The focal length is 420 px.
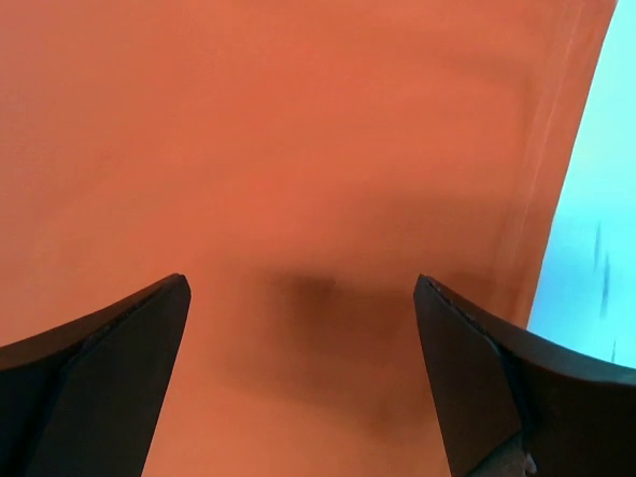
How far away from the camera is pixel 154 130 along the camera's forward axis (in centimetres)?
24.0

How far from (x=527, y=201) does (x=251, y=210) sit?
14.1 cm

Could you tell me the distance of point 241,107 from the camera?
22.7 cm

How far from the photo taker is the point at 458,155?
0.674ft

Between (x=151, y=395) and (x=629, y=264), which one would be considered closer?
(x=151, y=395)

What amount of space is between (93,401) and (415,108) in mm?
182

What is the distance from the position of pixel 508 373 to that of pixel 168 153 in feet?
0.704

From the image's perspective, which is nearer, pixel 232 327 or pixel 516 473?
pixel 516 473

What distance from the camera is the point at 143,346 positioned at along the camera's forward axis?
11.2 centimetres

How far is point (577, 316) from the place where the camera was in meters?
0.201

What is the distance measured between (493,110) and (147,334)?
0.585 ft

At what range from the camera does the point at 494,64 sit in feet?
0.649

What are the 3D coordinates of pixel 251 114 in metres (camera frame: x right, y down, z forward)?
(-0.036, -0.067, 0.226)

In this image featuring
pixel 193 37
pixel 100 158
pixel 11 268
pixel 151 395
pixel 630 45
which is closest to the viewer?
pixel 151 395

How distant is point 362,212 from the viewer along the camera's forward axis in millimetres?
219

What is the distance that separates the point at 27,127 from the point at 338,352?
0.767ft

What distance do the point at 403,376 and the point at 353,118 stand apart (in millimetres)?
137

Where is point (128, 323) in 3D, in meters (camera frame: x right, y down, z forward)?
(-0.046, 0.021, 0.103)

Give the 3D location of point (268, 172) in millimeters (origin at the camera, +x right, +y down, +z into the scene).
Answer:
(-27, -35, 228)

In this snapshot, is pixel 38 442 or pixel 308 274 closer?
pixel 38 442

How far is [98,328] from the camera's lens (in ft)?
0.306

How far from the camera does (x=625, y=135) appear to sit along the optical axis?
0.188 m

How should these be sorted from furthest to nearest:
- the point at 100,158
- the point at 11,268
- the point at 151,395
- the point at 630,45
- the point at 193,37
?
the point at 11,268, the point at 100,158, the point at 193,37, the point at 630,45, the point at 151,395
